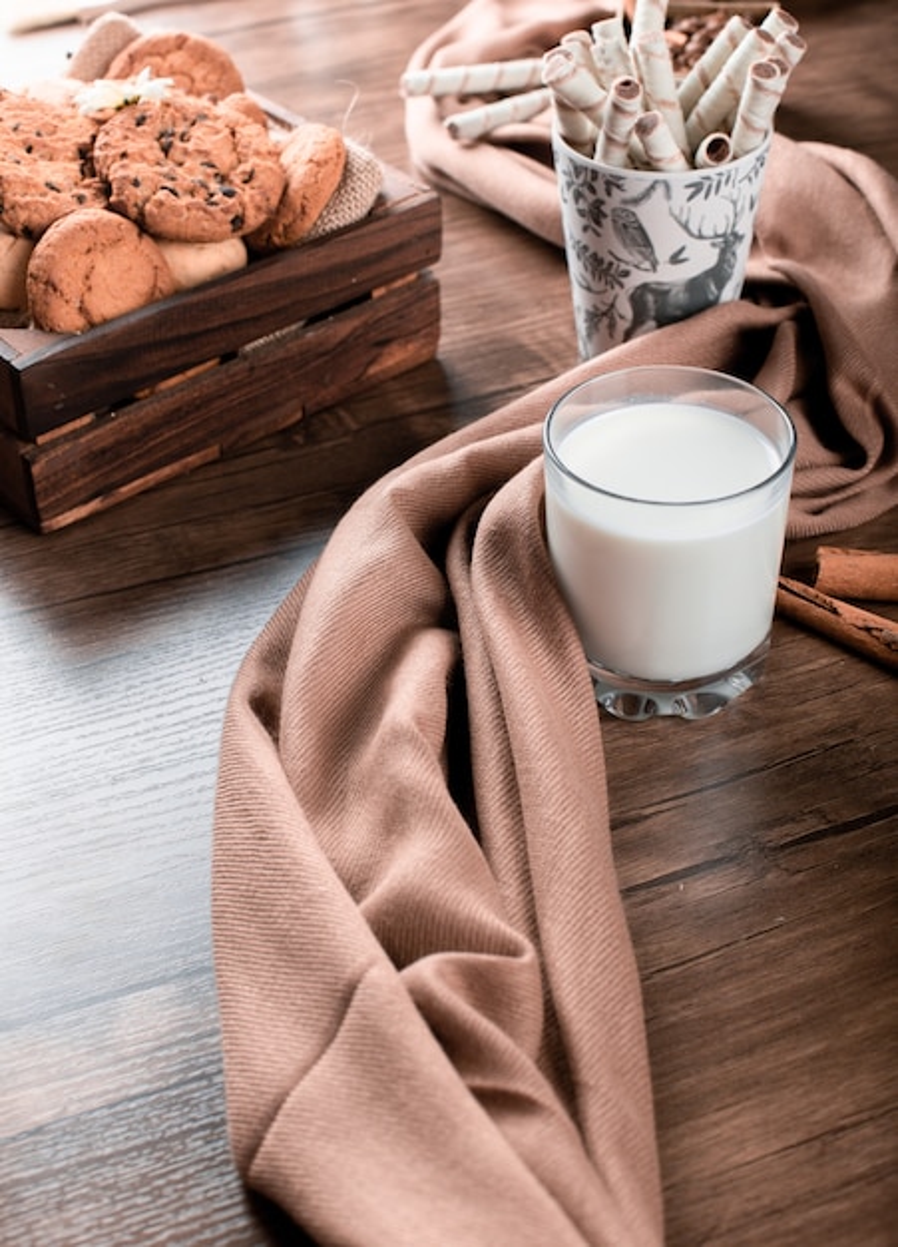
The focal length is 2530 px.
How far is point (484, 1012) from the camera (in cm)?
75.0
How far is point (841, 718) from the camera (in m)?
0.868
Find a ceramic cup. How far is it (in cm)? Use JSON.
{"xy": [652, 242], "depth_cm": 96.0}
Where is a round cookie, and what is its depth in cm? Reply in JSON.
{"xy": [190, 168], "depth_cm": 97.7}
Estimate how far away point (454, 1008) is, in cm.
73.6
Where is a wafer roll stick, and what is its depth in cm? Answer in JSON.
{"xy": [472, 78], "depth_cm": 117.4}
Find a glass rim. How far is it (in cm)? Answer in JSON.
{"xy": [660, 399], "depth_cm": 88.1}
